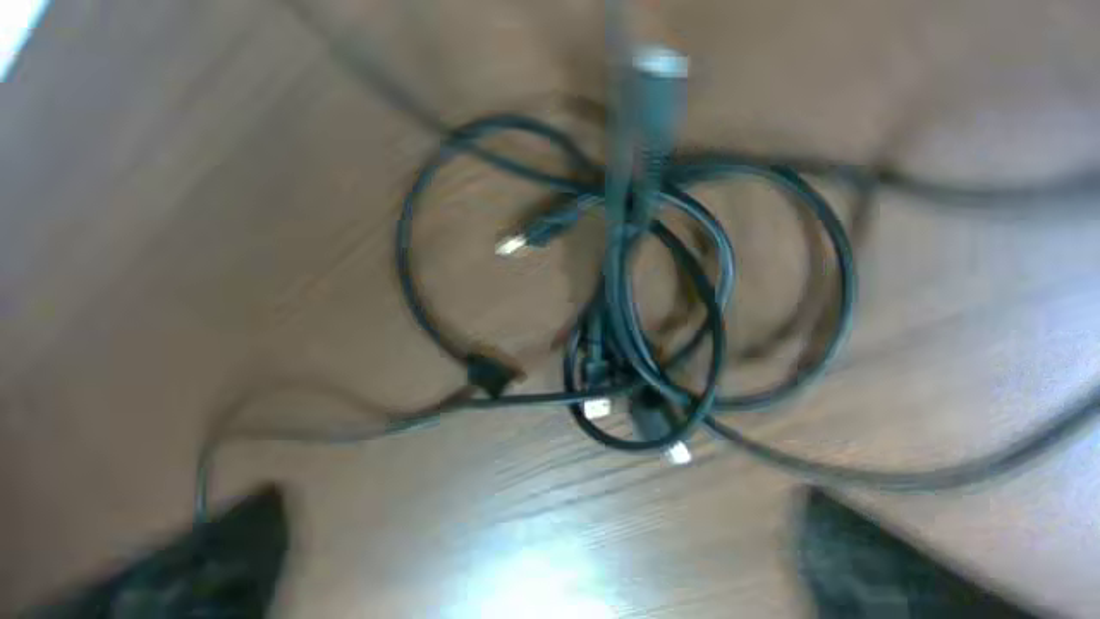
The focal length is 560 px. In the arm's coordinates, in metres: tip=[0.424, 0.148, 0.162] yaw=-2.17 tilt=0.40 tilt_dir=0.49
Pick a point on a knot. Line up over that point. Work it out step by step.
Knot: at (619, 296)
Going straight down, the gripper lands at: (682, 297)
Error right in the image ~ -0.025 m
Error up in the image ~ 0.001 m
Image right, in the arm's axes = (cos(yaw), sin(yaw)) = (cos(-2.17), sin(-2.17)) = (-0.564, -0.826)
Image up, in the arm's axes = (-sin(yaw), cos(yaw)) = (0.826, -0.564)
Move = error right * image right + error up * image up = -0.025 * (-0.564, -0.826) + 0.001 * (0.826, -0.564) = (0.015, 0.020) m
New position = tip + move = (0.424, 0.148) + (0.015, 0.020) = (0.439, 0.168) m
Distance to move = sqrt(0.015**2 + 0.020**2) = 0.025 m
Lined up already (within 0.02 m)? 0.025 >= 0.02, so no
